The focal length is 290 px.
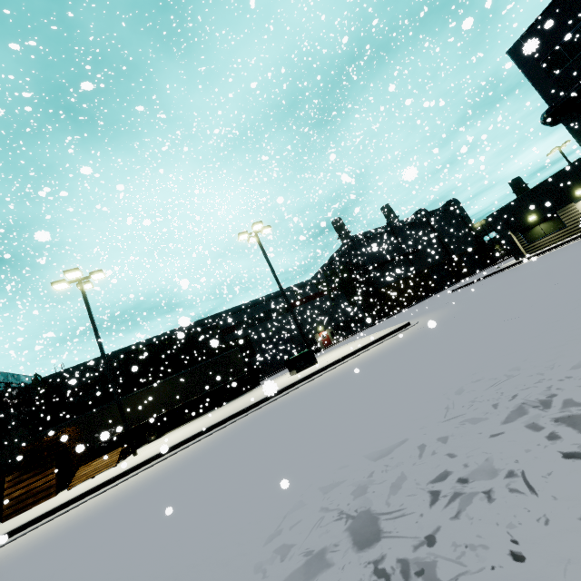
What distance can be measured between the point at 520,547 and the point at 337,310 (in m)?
46.4

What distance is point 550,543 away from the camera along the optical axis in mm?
1416

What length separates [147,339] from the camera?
3759 cm

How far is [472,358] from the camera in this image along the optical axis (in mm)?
5000

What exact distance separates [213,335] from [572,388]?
31767 millimetres

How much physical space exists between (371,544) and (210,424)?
11.1m

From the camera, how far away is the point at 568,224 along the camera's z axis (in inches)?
907

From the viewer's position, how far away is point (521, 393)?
2.98 metres

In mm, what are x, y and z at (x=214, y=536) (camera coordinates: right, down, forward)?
(-801, 2603, 3068)

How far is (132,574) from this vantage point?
10.2 feet

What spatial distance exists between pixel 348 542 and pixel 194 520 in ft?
8.50

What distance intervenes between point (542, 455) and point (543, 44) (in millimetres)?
31501

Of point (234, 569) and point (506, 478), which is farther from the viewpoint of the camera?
point (234, 569)

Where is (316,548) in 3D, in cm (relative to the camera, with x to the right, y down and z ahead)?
(19, 192, 216)

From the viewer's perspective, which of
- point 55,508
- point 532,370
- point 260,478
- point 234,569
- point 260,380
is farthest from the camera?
point 260,380

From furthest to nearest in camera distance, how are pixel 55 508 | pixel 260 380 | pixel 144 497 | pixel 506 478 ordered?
pixel 260 380
pixel 55 508
pixel 144 497
pixel 506 478

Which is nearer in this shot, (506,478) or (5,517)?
(506,478)

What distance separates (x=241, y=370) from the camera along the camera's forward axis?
25.0 meters

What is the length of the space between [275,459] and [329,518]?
7.64ft

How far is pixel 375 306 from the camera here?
178ft

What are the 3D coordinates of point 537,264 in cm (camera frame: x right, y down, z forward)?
(1413, -148, 1659)

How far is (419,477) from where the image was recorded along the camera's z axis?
2.43 meters

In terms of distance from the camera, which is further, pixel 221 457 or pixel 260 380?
pixel 260 380
